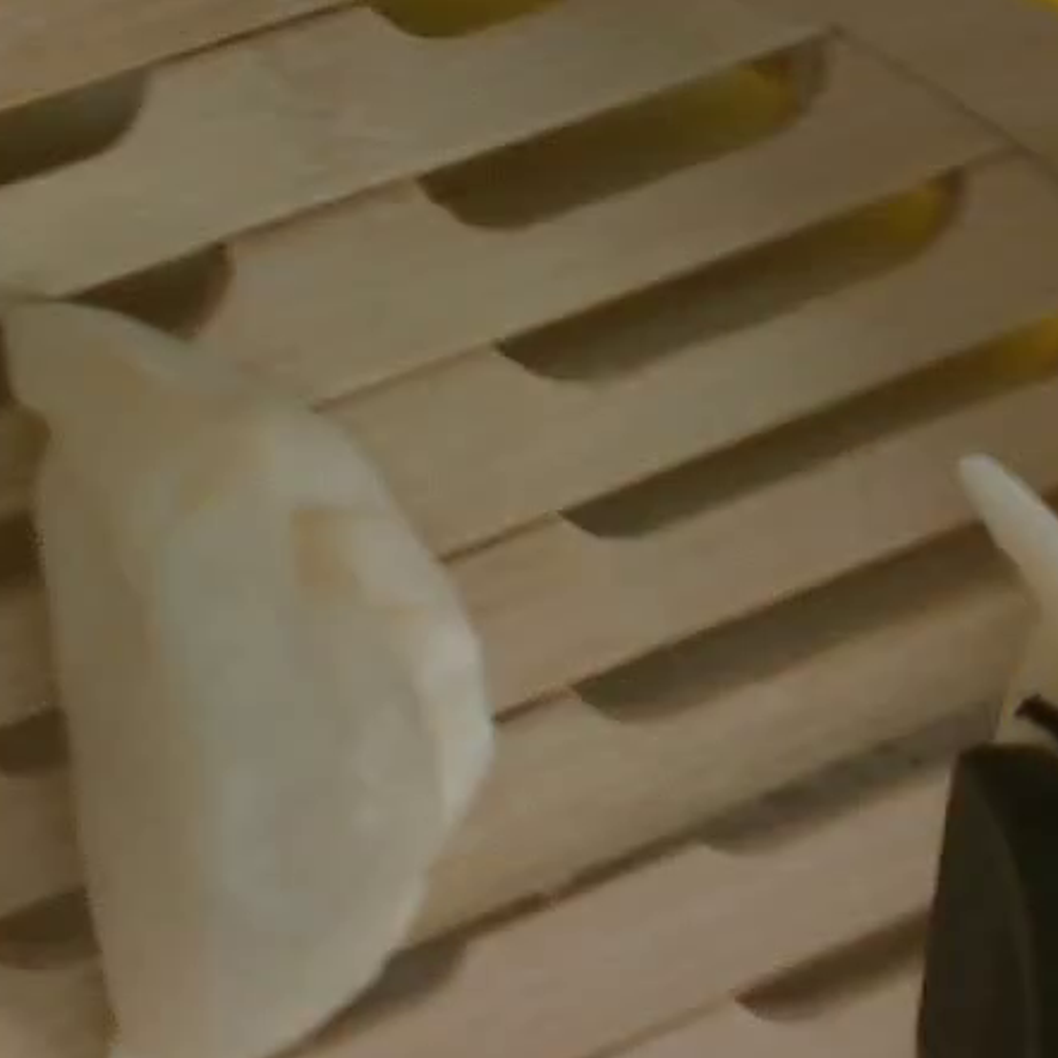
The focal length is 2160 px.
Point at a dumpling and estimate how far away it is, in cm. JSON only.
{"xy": [266, 664], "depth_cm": 14.1}
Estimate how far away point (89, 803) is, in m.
0.146
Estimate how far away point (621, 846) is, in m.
0.170
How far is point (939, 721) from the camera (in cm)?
17.8
